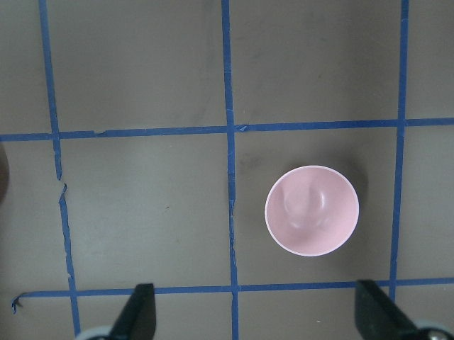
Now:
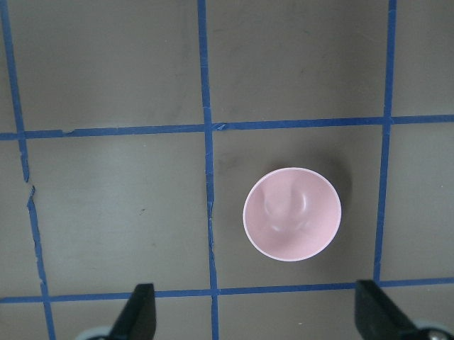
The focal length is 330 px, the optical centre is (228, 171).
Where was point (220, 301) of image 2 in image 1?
[240, 297]
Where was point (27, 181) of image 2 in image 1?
[59, 179]
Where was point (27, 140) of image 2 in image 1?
[61, 140]
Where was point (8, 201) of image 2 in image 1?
[41, 198]
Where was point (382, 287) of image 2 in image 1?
[398, 286]
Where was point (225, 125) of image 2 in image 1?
[246, 126]
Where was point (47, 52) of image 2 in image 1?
[82, 58]
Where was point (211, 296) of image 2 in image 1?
[232, 292]
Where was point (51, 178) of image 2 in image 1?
[82, 177]
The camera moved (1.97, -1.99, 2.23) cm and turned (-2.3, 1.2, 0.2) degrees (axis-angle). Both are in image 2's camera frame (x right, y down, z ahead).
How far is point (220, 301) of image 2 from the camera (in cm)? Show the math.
Match in image 1: (240, 297)
Lens distortion: small
Corrected for the turn = (240, 297) rotated by (2.3, -1.2, -0.2) degrees = (233, 282)
Shift in y = 282 - 301 = -19 px
Pixels from centre = 282 - 171 = 111 px
Depth = (focal length · move down - pixels from centre · move ahead) / shift = (330 · (-1.99) - 111 · 2.23) / (-19) = (-656.7 - 247.53) / (-19) = -904.23 / (-19) = 47.6 cm
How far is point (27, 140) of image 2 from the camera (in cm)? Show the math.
Match in image 1: (61, 140)
Lens distortion: small
Corrected for the turn = (61, 140) rotated by (2.3, -1.2, -0.2) degrees = (51, 127)
Shift in x = 51 - 27 = 24 px
Pixels from centre = 51 - 228 = -177 px
Depth = (focal length · move right - pixels from centre · move ahead) / shift = (330 · 1.97 - (-177) · 2.23) / 24 = (650.1 - (-394.71)) / 24 = 1044.81 / 24 = 43.5 cm
